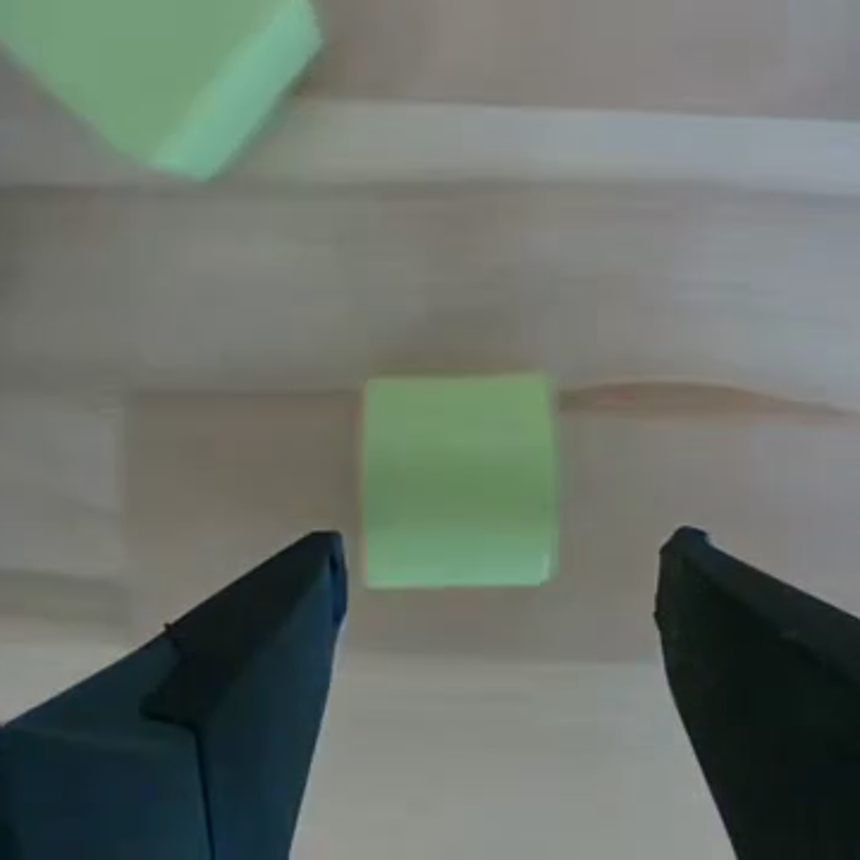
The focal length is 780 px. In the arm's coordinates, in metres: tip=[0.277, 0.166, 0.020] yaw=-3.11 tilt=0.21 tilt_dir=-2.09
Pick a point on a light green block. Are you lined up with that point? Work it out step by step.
Light green block: pixel (457, 478)
Spot straight below the gripper: (466, 545)
Error right in the picture ~ -0.002 m
Error up in the picture ~ 0.010 m
Picture right, in the arm's axes = (cos(yaw), sin(yaw)) = (cos(-3.11), sin(-3.11)) = (-1.000, -0.032)
Picture up, in the arm's axes = (-sin(yaw), cos(yaw)) = (0.032, -1.000)
Move = error right * picture right + error up * picture up = -0.002 * (-1.000, -0.032) + 0.010 * (0.032, -1.000) = (0.002, -0.010) m
Target = tip + move = (0.277, 0.166) + (0.002, -0.010) = (0.279, 0.156) m
Distance to move = sqrt(0.002**2 + (-0.010)**2) = 0.010 m
Lined up (within 0.02 m)? 0.010 < 0.02, so yes
